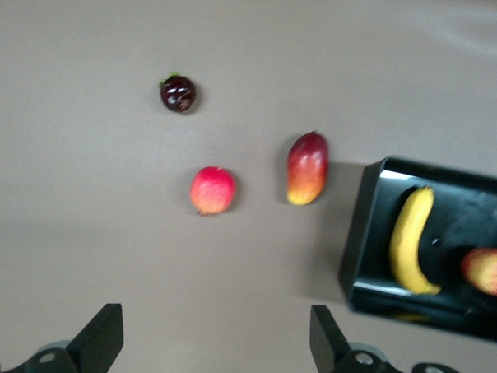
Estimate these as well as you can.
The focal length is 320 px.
Query: On the wrist camera, does the arm need to shift up or down to be pointed dead at the pinkish-red fruit located at <212, 189>?
1: up
2: down
Result: 1: up
Query: Quick one: lateral offset from the jaws to the dark round fruit located at <178, 90>?
1: left by 8.5 centimetres
2: right by 8.5 centimetres
Result: 1: left by 8.5 centimetres
Query: How far does the hand have to reach forward to get level with the pinkish-red fruit located at <212, 189>?
1: 62.9 centimetres
2: 112.9 centimetres
3: 35.1 centimetres
Result: 3: 35.1 centimetres
Query: Ignoring left-right and up-down, how far ahead of the fingers along the tool axis is the dark round fruit located at <178, 90>?
1: 37.5 centimetres
2: 13.3 centimetres
3: 62.8 centimetres
4: 22.3 centimetres
Result: 1: 37.5 centimetres
